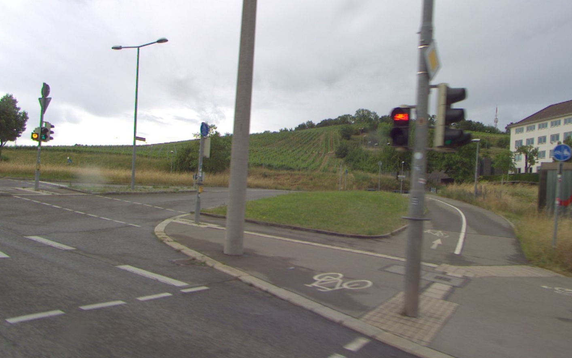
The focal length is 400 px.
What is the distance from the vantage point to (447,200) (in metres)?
26.8

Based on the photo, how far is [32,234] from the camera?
864 cm

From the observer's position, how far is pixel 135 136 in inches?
929

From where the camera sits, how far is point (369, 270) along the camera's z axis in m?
7.93

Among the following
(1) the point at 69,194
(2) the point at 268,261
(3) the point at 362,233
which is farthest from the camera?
(1) the point at 69,194

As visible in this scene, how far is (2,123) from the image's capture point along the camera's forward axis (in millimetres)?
32452

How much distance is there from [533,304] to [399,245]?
487 centimetres

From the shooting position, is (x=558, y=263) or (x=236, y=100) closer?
(x=236, y=100)

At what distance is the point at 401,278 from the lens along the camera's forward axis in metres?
7.34

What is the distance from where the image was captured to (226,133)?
43.2 m

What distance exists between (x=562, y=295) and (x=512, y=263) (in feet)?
8.24

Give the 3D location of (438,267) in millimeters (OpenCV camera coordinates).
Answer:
(3420, 1906, 8756)

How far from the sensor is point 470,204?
80.1 ft

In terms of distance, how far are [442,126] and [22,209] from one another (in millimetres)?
12992

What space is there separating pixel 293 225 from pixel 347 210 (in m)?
5.09

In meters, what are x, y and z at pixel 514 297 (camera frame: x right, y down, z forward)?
(3.97, 1.97, 6.67)

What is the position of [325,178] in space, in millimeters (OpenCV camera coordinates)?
(5535, -18, 54641)

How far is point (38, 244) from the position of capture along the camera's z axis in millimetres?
7674

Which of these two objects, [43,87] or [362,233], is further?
[43,87]

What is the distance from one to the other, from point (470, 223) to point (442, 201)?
10511mm

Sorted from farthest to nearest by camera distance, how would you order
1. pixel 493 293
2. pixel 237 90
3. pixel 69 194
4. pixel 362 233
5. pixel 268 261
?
pixel 69 194 > pixel 362 233 > pixel 237 90 > pixel 268 261 > pixel 493 293

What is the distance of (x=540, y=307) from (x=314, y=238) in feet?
21.2

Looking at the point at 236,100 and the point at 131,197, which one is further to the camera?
the point at 131,197
